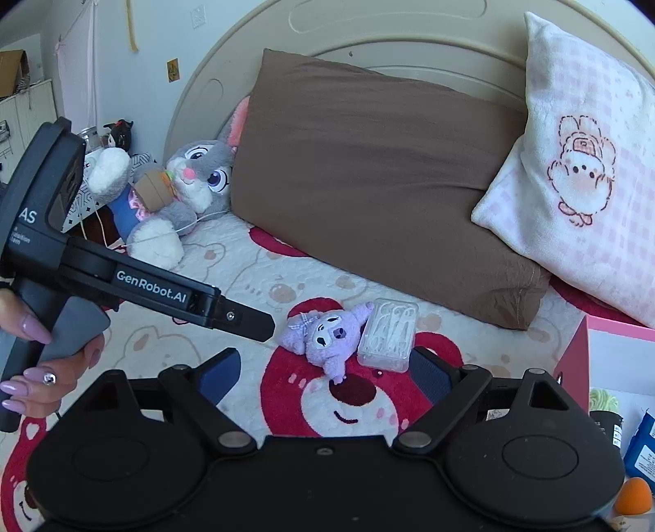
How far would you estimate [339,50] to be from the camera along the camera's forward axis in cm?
47.7

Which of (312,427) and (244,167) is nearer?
(312,427)

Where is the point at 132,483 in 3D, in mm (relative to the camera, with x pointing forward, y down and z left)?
(38, 36, 35)

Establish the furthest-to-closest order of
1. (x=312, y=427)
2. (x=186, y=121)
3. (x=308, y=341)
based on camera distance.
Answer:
(x=186, y=121)
(x=308, y=341)
(x=312, y=427)

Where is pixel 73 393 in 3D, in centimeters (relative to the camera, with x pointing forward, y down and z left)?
(33.2, 17.3, 39.2)

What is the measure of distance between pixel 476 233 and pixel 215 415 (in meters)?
0.37

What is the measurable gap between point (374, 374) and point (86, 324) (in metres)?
0.29

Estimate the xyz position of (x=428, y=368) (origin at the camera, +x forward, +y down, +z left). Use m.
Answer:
(0.112, 0.033, -0.041)

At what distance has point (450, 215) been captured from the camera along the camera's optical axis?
14.33 inches

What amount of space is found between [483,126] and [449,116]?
0.05 m

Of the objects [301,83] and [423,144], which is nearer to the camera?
[423,144]

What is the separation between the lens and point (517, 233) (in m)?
0.32

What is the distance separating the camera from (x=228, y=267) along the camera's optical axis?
54.3cm

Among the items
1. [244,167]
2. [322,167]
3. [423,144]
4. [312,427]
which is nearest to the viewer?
[312,427]

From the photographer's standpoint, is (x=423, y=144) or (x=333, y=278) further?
(x=333, y=278)

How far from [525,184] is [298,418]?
0.39 meters

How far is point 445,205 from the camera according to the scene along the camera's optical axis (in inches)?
14.55

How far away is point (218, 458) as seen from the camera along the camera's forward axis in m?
0.05

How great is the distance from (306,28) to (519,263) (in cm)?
59.8

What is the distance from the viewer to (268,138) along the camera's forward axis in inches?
20.41

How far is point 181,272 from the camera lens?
0.55m

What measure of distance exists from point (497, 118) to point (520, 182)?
12.0cm

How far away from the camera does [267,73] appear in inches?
19.75
